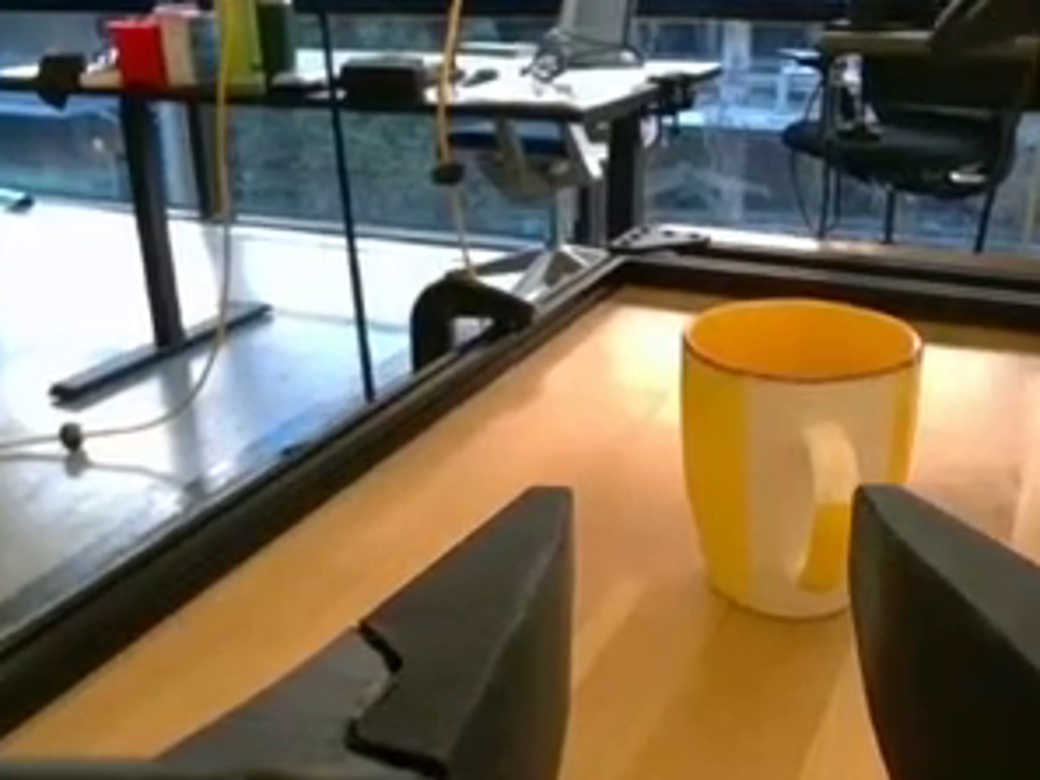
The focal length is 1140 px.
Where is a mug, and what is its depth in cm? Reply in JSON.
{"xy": [800, 431], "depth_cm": 38.0}
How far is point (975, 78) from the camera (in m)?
1.068
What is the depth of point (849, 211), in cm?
300.9
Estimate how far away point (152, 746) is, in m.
0.360
